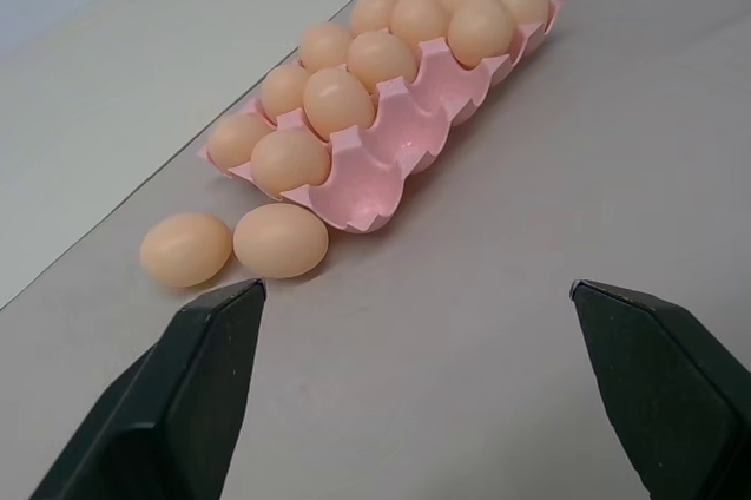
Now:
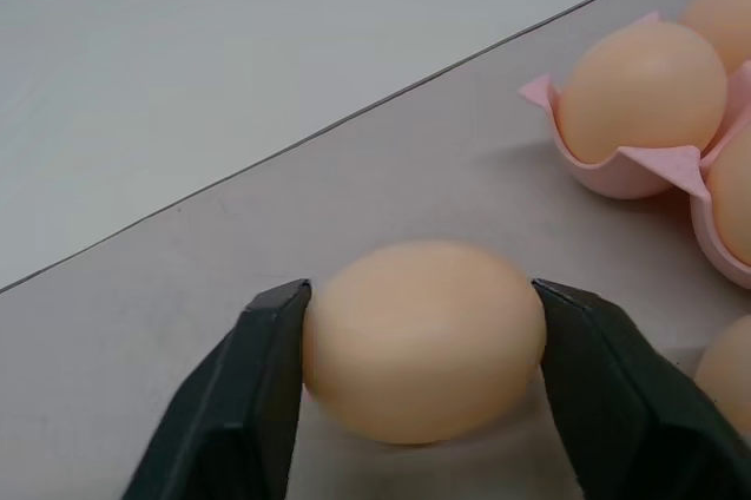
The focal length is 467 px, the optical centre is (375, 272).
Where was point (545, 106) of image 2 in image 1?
[205, 158]
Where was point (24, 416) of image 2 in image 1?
[26, 357]
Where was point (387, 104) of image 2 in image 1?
[163, 169]
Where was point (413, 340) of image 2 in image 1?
[151, 261]
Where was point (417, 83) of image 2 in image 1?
[178, 152]
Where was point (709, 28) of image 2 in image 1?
[267, 103]
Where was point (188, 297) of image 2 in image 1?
[84, 290]
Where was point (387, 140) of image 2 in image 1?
[164, 189]
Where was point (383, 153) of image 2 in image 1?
[163, 196]
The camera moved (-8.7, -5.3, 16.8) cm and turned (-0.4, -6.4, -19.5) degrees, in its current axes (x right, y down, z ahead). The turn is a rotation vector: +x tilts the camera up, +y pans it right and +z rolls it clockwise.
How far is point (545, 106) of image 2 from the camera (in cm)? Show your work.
Match in image 1: (205, 158)
Lens distortion: small
Without the rotation = (205, 158) rotated by (0.4, 6.4, 19.5) degrees = (307, 118)
Shift in x = 307 - 545 = -238 px
Pixels from centre = 307 - 375 = -68 px
Depth = (focal length * move right - pixels from centre * move ahead) / shift = (467 * (-8.7) - (-68) * 16.8) / (-238) = (-4062.9 - (-1142.4)) / (-238) = -2920.5 / (-238) = 12.3 cm
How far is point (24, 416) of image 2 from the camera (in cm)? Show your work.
Match in image 1: (26, 357)
Lens distortion: too large to triangulate
Depth ~ 11.3 cm
